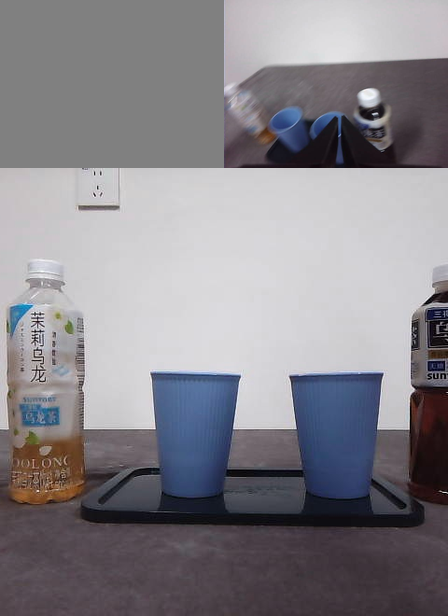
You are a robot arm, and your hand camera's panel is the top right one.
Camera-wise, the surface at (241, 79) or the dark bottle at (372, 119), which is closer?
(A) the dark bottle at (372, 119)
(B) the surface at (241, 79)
A
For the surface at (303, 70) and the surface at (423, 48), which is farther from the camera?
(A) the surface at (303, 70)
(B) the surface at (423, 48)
A
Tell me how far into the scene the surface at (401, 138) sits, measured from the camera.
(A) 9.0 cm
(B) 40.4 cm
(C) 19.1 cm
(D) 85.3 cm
B
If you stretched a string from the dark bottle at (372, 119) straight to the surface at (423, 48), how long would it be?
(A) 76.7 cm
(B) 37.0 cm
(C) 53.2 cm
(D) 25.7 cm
C
